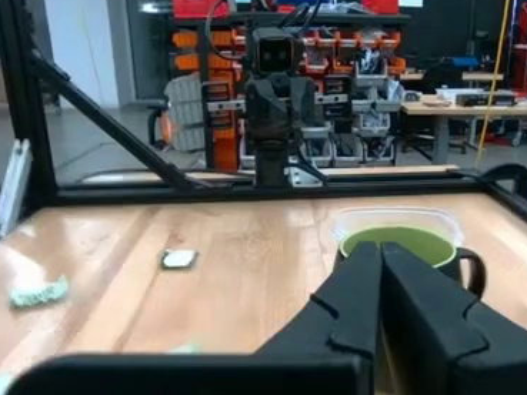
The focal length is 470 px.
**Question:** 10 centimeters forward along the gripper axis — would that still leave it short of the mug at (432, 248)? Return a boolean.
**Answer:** True

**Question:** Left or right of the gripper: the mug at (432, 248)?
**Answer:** Right.

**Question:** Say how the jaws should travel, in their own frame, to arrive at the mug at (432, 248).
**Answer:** Right 6.7 centimeters, down 11.7 centimeters, forward 21.7 centimeters.

